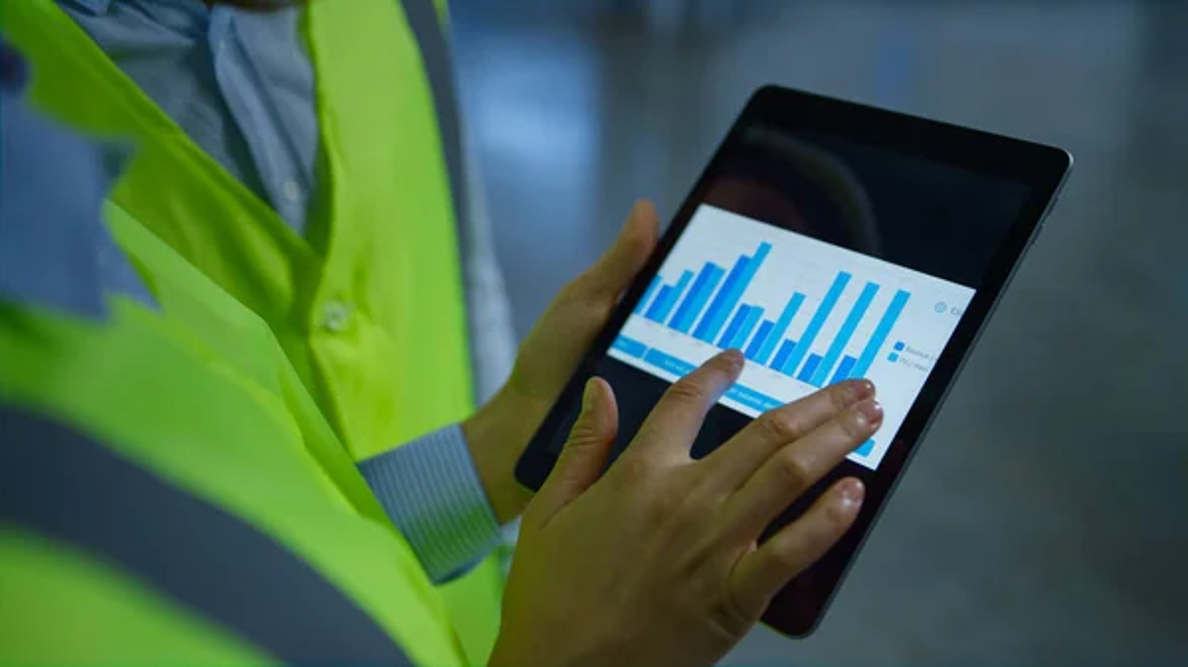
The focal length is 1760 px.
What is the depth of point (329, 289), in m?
0.714
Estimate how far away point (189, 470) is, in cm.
50.4
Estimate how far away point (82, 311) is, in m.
0.491
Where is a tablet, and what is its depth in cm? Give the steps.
Pixel: (822, 285)
Endpoints: (533, 487), (996, 135)
Apparent span = √((996 - 533)² + (487 - 135)²) = 582 px
True span ≈ 23.5 cm
Depth = focal length × true span / apparent span = 1760 × 23.5 / 582 = 71.1 cm
